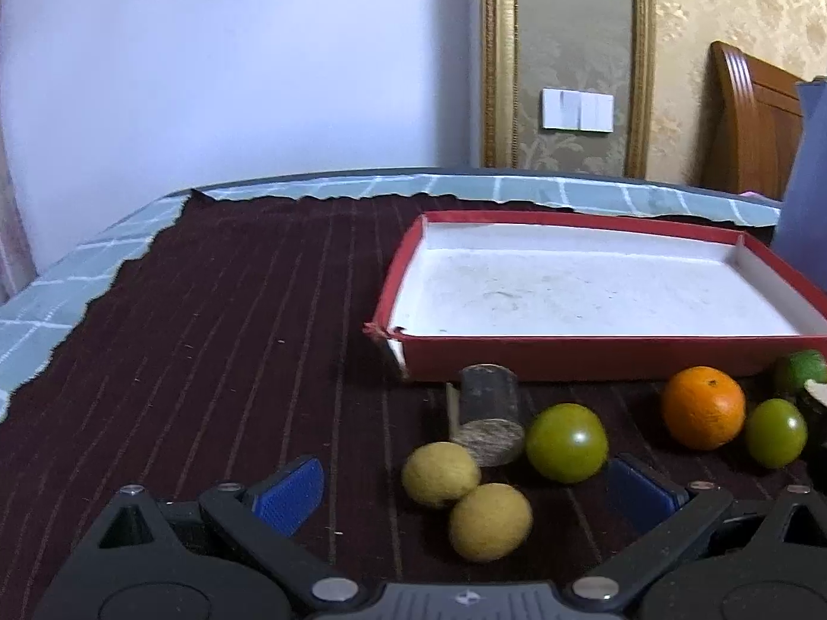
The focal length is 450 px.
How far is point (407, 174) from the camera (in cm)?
64.4
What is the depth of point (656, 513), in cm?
9.8
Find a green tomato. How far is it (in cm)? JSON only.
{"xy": [567, 445], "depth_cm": 17.0}
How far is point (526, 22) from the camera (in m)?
0.727
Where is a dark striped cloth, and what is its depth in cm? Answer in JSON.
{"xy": [225, 357], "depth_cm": 25.6}
